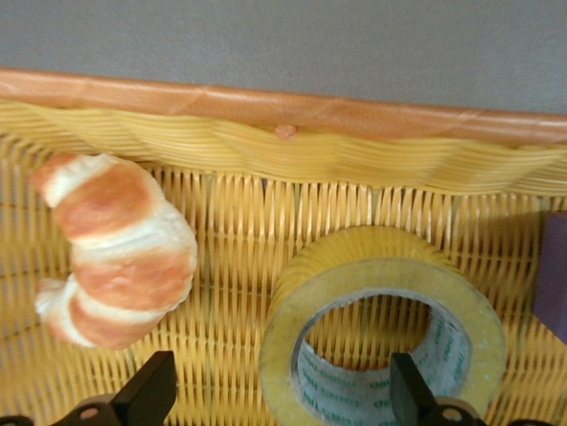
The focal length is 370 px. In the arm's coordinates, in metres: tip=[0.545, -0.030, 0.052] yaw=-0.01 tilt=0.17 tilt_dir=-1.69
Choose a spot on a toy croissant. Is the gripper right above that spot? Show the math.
Toy croissant: at (116, 251)
Where the gripper would land: (283, 363)
Offset right in the picture ≈ -0.070 m
Offset up in the picture ≈ 0.056 m
Picture right, in the arm's axes = (cos(yaw), sin(yaw)) = (cos(-0.01), sin(-0.01)) = (1.000, -0.010)
Picture up, in the arm's axes = (-sin(yaw), cos(yaw)) = (0.010, 1.000)
Move = offset right · picture right + offset up · picture up = -0.070 · (1.000, -0.010) + 0.056 · (0.010, 1.000) = (-0.069, 0.057) m
Target = tip + move = (0.545, -0.030) + (-0.069, 0.057) = (0.476, 0.027) m
Length of the move = √((-0.069)² + 0.057²) = 0.089 m
Lined up (within 0.02 m)? 0.089 ≥ 0.02, so no
